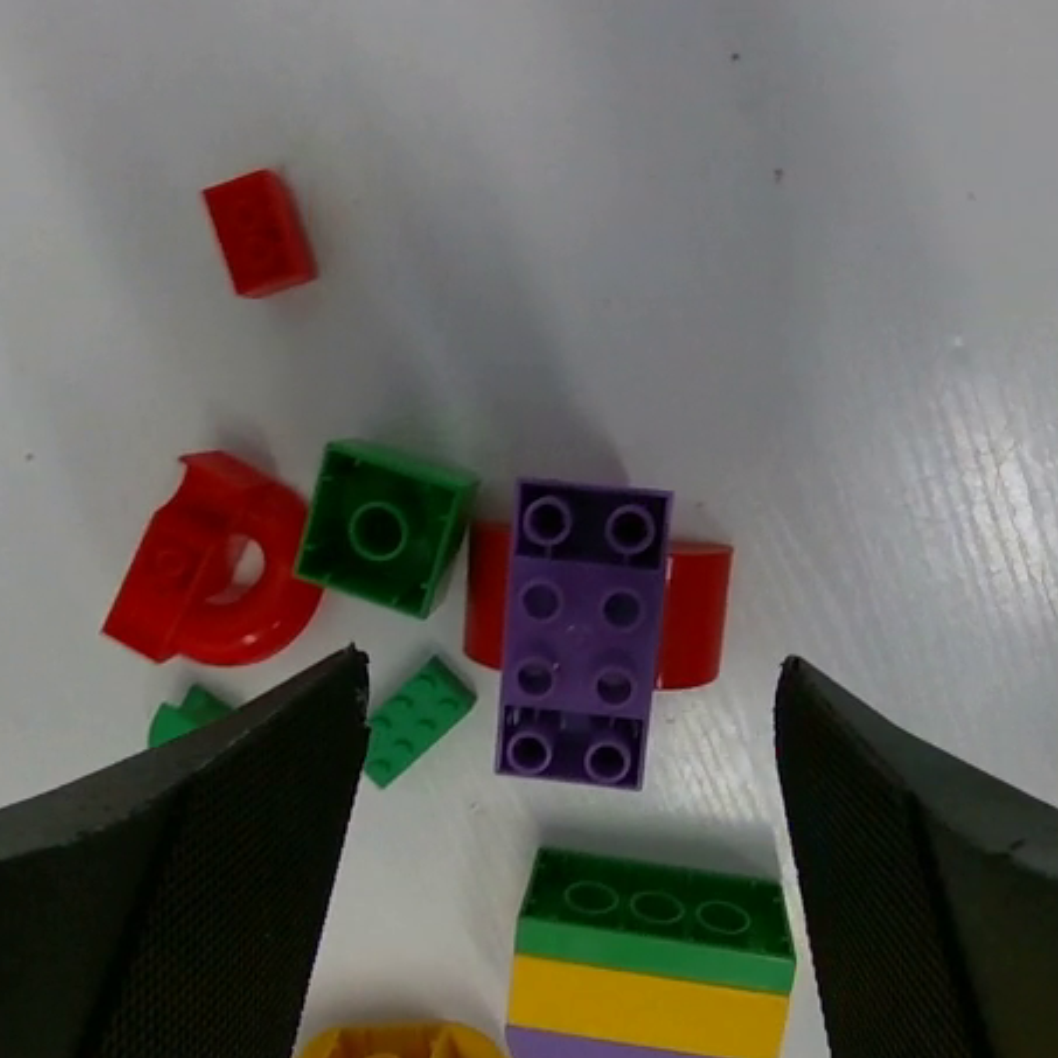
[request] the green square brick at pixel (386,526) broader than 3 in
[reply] no
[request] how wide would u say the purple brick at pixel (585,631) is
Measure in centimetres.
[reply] 3.1 cm
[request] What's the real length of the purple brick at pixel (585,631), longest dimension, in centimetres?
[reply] 6.1 cm
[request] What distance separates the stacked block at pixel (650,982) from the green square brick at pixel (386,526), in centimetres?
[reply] 11.9 cm
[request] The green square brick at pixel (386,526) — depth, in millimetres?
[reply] 206 mm
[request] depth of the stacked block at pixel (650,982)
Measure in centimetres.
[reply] 20.7 cm
